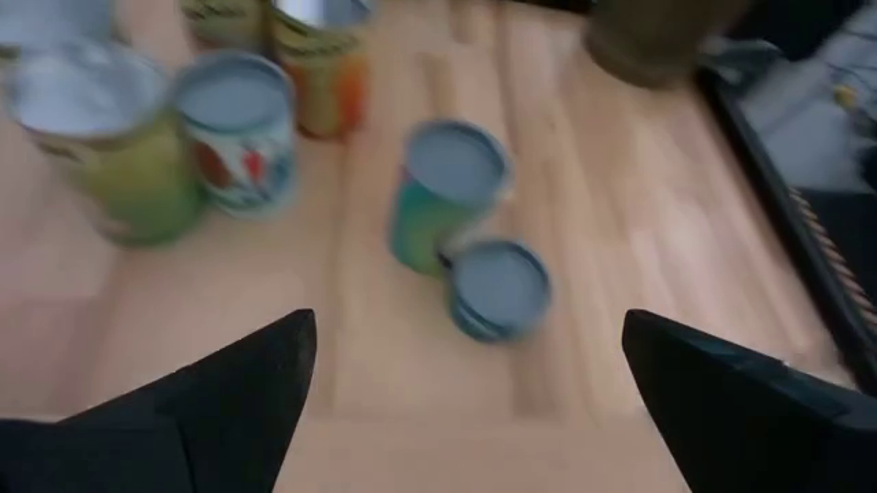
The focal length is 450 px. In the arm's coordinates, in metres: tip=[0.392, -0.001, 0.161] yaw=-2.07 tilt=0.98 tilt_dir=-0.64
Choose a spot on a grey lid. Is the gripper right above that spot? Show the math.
Grey lid: at (500, 281)
Going straight down, the gripper lands at: (406, 436)
Error right in the picture ≈ 0.060 m
Error up in the picture ≈ 0.100 m
Picture right, in the arm's axes = (cos(yaw), sin(yaw)) = (cos(-2.07), sin(-2.07)) = (-0.479, -0.878)
Picture up, in the arm's axes = (-sin(yaw), cos(yaw)) = (0.878, -0.479)
Move = error right · picture right + error up · picture up = 0.060 · (-0.479, -0.878) + 0.100 · (0.878, -0.479) = (0.059, -0.101) m
Target = tip + move = (0.392, -0.001) + (0.059, -0.101) = (0.451, -0.102) m
Distance to move = √(0.059² + (-0.101)²) = 0.117 m
Lined up (within 0.02 m)? 0.117 ≥ 0.02, so no
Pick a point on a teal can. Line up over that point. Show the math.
Teal can: at (455, 166)
Going straight down, the gripper lands at: (406, 436)
Error right in the picture ≈ 0.020 m
Error up in the picture ≈ 0.147 m
Picture right, in the arm's axes = (cos(yaw), sin(yaw)) = (cos(-2.07), sin(-2.07)) = (-0.479, -0.878)
Picture up, in the arm's axes = (-sin(yaw), cos(yaw)) = (0.878, -0.479)
Move = error right · picture right + error up · picture up = 0.020 · (-0.479, -0.878) + 0.147 · (0.878, -0.479) = (0.119, -0.088) m
Target = tip + move = (0.392, -0.001) + (0.119, -0.088) = (0.511, -0.089) m
Distance to move = √(0.119² + (-0.088)²) = 0.148 m
Lined up already (within 0.02 m)? 0.148 ≥ 0.02, so no
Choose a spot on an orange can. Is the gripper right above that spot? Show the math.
Orange can: at (318, 26)
Going straight down, the gripper lands at: (406, 436)
Error right in the picture ≈ -0.072 m
Error up in the picture ≈ 0.225 m
Picture right, in the arm's axes = (cos(yaw), sin(yaw)) = (cos(-2.07), sin(-2.07)) = (-0.479, -0.878)
Picture up, in the arm's axes = (-sin(yaw), cos(yaw)) = (0.878, -0.479)
Move = error right · picture right + error up · picture up = -0.072 · (-0.479, -0.878) + 0.225 · (0.878, -0.479) = (0.232, -0.045) m
Target = tip + move = (0.392, -0.001) + (0.232, -0.045) = (0.624, -0.046) m
Distance to move = √(0.232² + (-0.045)²) = 0.236 m
Lined up (within 0.02 m)? 0.236 ≥ 0.02, so no
